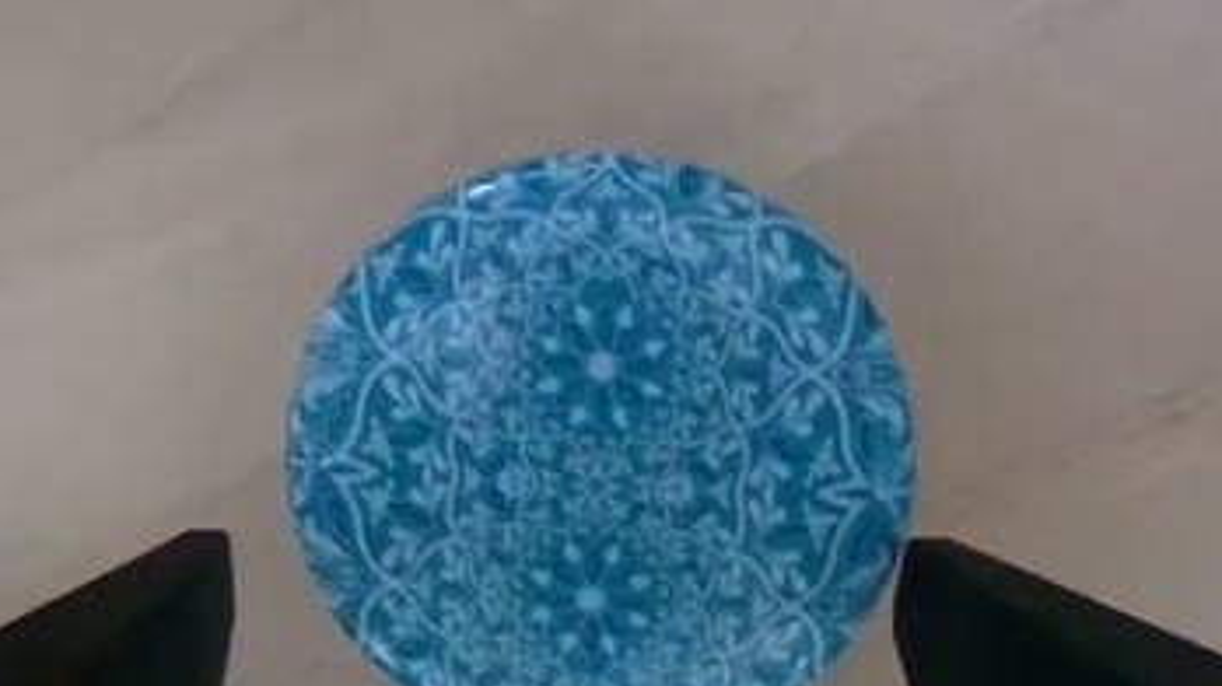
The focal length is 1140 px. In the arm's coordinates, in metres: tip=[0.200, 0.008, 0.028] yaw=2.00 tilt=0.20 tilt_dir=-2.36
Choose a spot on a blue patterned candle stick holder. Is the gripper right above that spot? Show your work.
Blue patterned candle stick holder: pixel (603, 449)
Where the gripper would land: (559, 568)
Error right in the image ≈ 0.005 m
Error up in the image ≈ 0.012 m
Image right, in the arm's axes = (cos(yaw), sin(yaw)) = (cos(2.00), sin(2.00)) = (-0.416, 0.909)
Image up, in the arm's axes = (-sin(yaw), cos(yaw)) = (-0.909, -0.416)
Move = error right * image right + error up * image up = 0.005 * (-0.416, 0.909) + 0.012 * (-0.909, -0.416) = (-0.013, 0.000) m
Goal = tip + move = (0.200, 0.008) + (-0.013, 0.000) = (0.187, 0.008) m
Distance to move = sqrt((-0.013)^2 + 0.000^2) = 0.013 m
Lined up (within 0.02 m)? 0.013 < 0.02, so yes
